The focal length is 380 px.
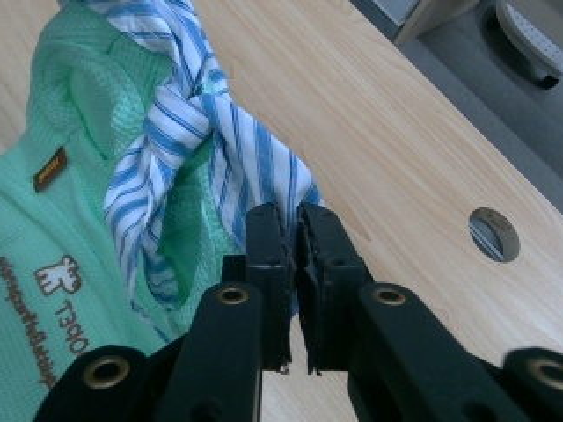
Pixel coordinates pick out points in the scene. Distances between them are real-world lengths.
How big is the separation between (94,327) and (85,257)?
0.130 ft

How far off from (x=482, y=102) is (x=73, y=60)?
1.428 m

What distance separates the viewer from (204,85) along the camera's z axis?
0.101 m

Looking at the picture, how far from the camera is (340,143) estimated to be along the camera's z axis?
0.317 metres

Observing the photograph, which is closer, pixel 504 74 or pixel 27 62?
pixel 27 62

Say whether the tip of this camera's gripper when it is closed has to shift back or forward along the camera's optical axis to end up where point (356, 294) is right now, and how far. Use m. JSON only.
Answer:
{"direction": "back", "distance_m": 0.040}

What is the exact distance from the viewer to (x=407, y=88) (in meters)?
0.373

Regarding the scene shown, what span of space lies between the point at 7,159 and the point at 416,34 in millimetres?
1418

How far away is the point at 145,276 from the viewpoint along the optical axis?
105 mm

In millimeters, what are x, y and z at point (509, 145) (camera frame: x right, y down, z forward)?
(718, -209, 1252)

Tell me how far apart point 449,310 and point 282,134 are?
0.585ft

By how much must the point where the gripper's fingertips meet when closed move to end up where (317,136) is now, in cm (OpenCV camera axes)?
(2.7, -6.7, 20.0)

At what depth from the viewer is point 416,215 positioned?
0.308 meters

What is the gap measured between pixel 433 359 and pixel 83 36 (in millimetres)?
138

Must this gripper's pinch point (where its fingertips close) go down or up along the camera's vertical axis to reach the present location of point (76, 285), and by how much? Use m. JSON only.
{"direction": "down", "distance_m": 0.035}

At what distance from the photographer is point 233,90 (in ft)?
1.003

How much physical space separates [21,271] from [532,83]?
5.590 ft

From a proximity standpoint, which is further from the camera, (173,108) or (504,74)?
(504,74)

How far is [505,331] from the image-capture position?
286 millimetres

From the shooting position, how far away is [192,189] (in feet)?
0.334

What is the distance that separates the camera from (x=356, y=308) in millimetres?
71

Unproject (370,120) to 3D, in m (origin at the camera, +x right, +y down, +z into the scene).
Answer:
(0.077, -0.079, 0.339)

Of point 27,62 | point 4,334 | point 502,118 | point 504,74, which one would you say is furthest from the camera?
point 504,74

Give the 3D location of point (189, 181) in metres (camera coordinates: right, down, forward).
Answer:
(-0.025, -0.008, 0.104)

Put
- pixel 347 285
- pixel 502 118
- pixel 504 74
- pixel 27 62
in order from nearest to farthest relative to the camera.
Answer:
pixel 347 285
pixel 27 62
pixel 502 118
pixel 504 74

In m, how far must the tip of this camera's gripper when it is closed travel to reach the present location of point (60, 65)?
0.110

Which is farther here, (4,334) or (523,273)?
(523,273)
